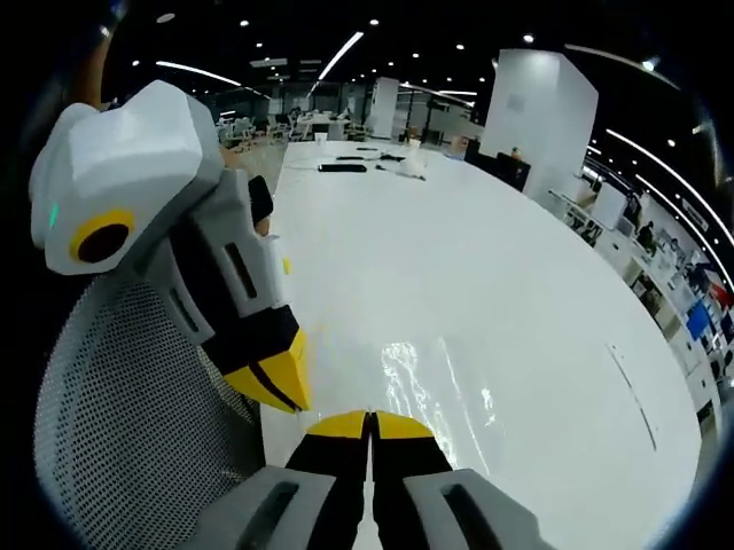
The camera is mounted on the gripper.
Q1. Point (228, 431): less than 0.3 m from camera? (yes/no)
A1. Yes

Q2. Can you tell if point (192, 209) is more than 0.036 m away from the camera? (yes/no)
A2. Yes

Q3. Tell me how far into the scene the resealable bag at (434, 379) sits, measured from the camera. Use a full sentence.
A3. Measured from the camera, the resealable bag at (434, 379) is 0.237 m away.

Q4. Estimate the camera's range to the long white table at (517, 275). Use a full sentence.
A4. From where the picture was taken, the long white table at (517, 275) is about 0.409 m away.

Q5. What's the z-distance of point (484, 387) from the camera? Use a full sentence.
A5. Point (484, 387) sits 0.232 m from the camera.

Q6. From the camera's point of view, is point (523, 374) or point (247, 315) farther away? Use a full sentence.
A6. Comparing point (247, 315) with point (523, 374), the object at greater depth is point (523, 374).

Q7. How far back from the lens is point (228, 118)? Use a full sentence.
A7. In camera coordinates, point (228, 118) has a depth of 4.147 m.

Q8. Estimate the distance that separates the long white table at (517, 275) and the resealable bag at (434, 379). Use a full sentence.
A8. As the crow flies, the long white table at (517, 275) to the resealable bag at (434, 379) is 0.309 m.

